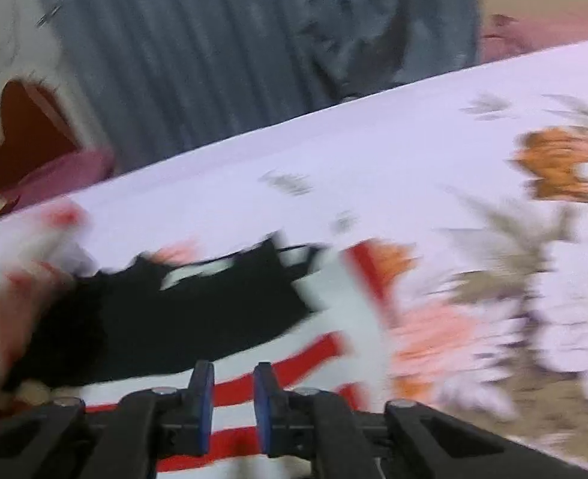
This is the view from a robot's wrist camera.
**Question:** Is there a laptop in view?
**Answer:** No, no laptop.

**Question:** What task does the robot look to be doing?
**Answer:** Handling or folding a garment

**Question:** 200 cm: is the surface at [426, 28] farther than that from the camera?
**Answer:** no

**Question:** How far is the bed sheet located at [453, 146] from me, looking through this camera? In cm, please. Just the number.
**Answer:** 39

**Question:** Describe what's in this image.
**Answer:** A black, white and red striped garment lies on a floral-print sheet, with dark gripper jaws at the bottom edge and a grey curtain-like fabric behind.

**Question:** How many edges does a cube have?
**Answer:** 12 edges

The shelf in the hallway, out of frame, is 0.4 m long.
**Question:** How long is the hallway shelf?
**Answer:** The hallway shelf is 0.4 m long.

